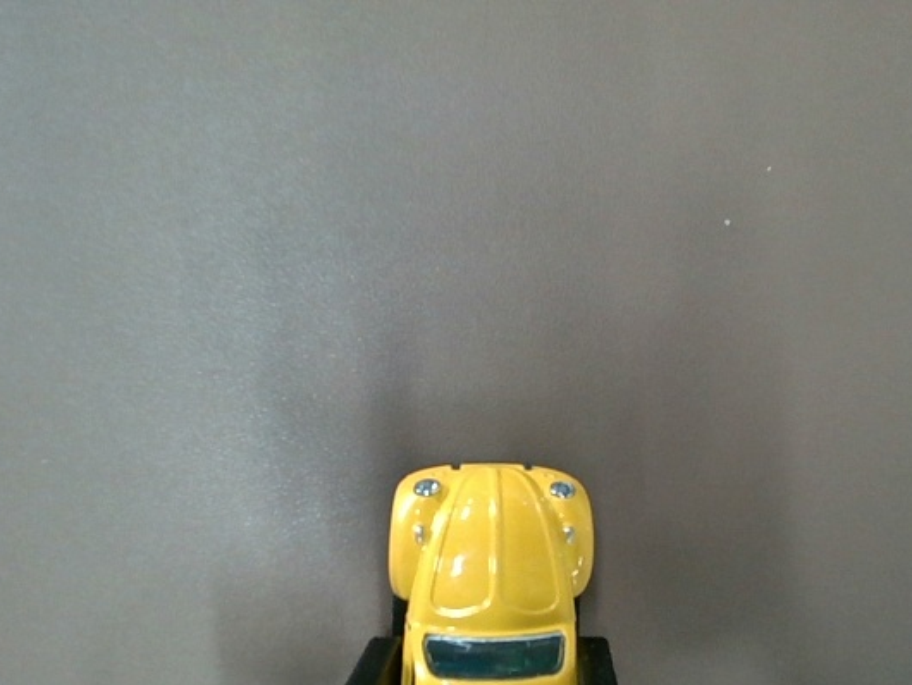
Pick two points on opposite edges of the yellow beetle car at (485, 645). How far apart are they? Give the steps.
Physical size ≈ 3.6 cm
Endpoints: (402, 645), (574, 646)
Apparent size = √((574 - 402)² + (646 - 645)²) = 172 px
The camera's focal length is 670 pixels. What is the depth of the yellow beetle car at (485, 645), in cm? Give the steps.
Distance = focal length × physical size / apparent size = 670 × 3.6 / 172 = 14.0 cm
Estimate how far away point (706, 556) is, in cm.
17.8
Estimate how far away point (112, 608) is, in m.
0.157
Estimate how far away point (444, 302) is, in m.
0.165
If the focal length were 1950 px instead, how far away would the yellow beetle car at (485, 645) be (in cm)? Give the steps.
Distance = focal length × physical size / apparent size = 1950 × 3.6 / 172 = 40.8 cm
